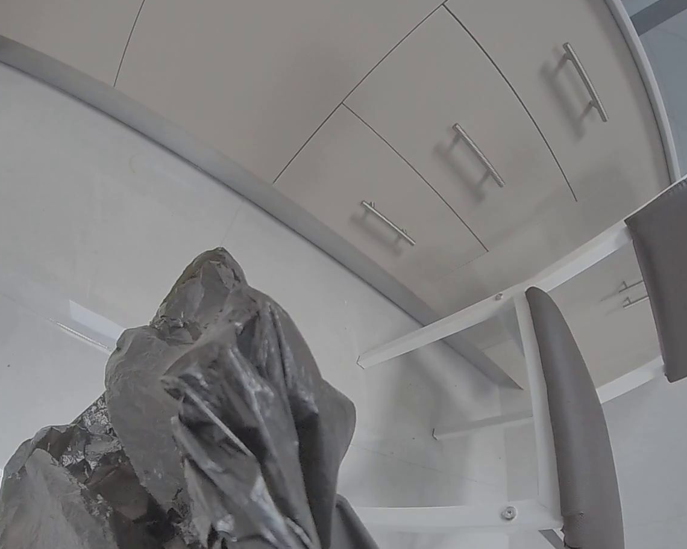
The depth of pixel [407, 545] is 54.3cm.
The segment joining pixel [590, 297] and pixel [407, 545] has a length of 80.0cm.
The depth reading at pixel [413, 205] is 64.5cm.
